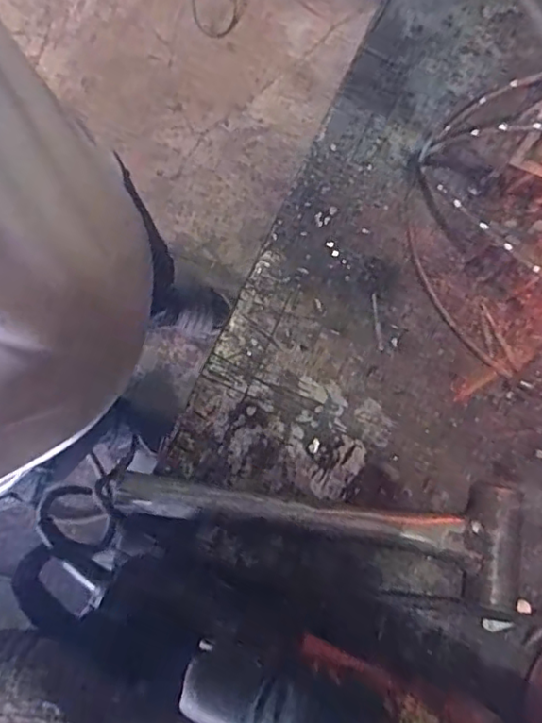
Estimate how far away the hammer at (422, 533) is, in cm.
37.0
